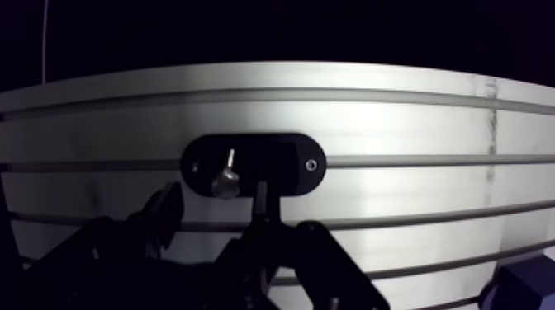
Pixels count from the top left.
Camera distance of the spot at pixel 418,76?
0.221 m
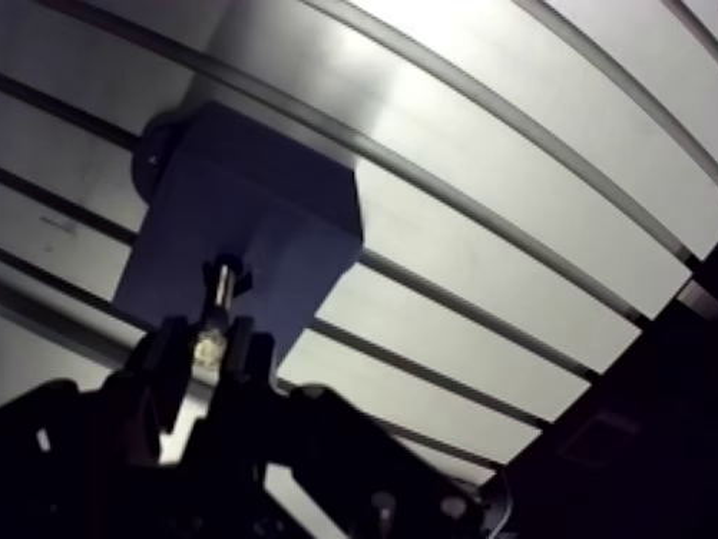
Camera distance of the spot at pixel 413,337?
0.310 m
